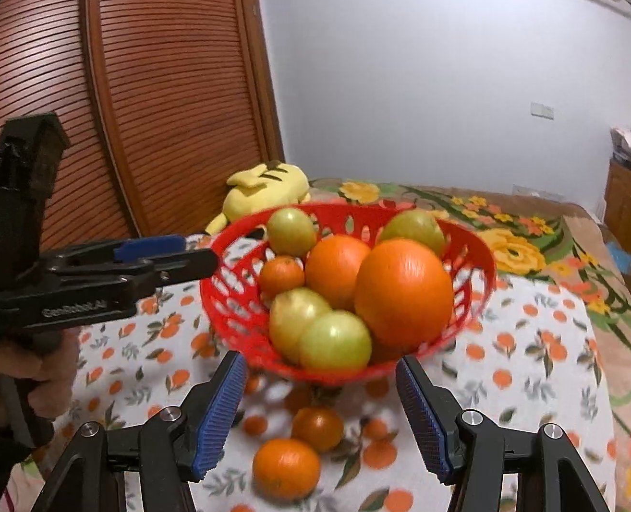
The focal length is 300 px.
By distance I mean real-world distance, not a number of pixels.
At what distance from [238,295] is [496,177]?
2088 millimetres

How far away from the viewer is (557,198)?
1565mm

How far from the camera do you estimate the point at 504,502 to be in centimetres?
12.1

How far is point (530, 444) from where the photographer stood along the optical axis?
0.06 m

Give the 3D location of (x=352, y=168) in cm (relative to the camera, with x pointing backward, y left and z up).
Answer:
(-224.0, -28.8, 68.8)

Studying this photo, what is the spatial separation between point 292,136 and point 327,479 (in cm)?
242.5

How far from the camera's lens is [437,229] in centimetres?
25.5

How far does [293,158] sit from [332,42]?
103.7cm

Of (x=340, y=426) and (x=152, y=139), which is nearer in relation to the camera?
(x=340, y=426)

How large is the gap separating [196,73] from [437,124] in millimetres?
1557

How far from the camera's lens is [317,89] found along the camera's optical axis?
197.7 cm

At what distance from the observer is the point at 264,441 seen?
0.663 feet

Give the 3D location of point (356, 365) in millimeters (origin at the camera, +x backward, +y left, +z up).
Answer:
(-191, -28, -75)

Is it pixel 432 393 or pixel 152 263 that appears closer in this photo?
pixel 432 393

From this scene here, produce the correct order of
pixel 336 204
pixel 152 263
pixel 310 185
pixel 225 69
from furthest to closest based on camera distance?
pixel 310 185, pixel 225 69, pixel 336 204, pixel 152 263

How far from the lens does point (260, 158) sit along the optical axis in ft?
4.29

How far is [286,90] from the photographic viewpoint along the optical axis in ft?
6.82

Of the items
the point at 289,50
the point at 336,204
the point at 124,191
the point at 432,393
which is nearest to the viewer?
the point at 432,393

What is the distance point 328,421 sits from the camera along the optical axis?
0.18m

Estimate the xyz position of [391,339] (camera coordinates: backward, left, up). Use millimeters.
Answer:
(-202, -55, -60)

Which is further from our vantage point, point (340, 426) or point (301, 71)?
point (301, 71)

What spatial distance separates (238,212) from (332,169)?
144.9 cm

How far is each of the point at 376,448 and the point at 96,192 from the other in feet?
3.02
